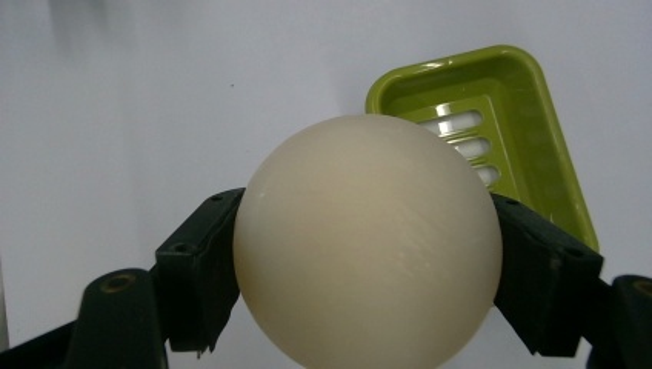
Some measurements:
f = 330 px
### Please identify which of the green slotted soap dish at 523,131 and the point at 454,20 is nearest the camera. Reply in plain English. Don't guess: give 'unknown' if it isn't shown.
Of the green slotted soap dish at 523,131 and the point at 454,20, the one in front from the camera's view is the green slotted soap dish at 523,131.

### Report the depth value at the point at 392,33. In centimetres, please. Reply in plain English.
The estimated depth of the point at 392,33 from the camera is 21.6 centimetres.

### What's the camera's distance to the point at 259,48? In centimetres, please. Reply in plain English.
The point at 259,48 has a depth from the camera of 22.1 centimetres.

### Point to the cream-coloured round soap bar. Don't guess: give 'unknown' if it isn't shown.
368,243

